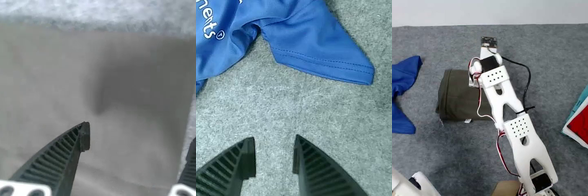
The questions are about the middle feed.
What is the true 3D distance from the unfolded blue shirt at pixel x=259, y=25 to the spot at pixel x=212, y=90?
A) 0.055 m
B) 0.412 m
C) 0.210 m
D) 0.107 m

D

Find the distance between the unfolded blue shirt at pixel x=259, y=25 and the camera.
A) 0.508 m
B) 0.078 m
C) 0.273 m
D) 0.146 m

C

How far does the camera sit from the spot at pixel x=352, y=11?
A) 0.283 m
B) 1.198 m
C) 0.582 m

A

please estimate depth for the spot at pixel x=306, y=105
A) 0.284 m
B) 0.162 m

A

